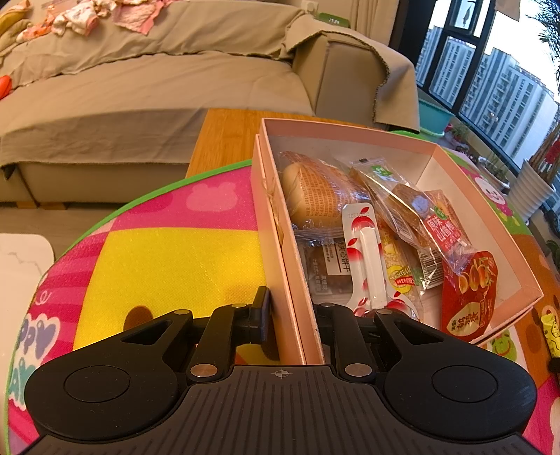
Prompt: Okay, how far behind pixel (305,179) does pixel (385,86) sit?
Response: 393 mm.

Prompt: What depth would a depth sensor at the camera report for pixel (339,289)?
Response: 167 mm.

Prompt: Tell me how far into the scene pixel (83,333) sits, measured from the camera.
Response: 135 mm.

